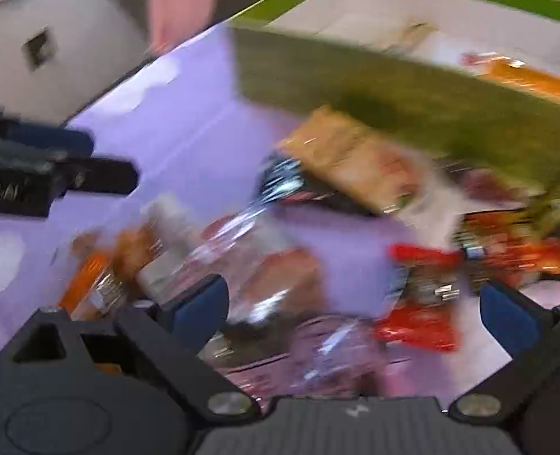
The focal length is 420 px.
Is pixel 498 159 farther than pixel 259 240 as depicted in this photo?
Yes

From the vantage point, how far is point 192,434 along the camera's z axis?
55mm

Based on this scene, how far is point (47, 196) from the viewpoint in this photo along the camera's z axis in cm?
15.2

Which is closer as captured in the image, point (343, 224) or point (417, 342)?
point (417, 342)

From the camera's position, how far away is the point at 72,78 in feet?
3.695

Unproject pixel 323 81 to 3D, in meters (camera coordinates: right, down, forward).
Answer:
(0.028, -0.098, 0.272)

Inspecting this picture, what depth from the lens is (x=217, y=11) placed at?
1.983ft

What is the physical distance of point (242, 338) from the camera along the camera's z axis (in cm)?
17.0

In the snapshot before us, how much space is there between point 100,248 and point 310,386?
12.5 centimetres

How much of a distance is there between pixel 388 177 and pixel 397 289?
0.228 ft

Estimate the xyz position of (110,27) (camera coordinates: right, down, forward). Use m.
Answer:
(-0.562, -0.603, 1.160)

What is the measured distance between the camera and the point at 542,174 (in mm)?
225

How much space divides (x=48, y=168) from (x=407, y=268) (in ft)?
0.560

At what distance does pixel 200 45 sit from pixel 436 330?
0.363m

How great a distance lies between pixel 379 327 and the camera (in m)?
0.179

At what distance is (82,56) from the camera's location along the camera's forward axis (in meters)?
1.118

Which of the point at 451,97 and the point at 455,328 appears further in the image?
the point at 451,97
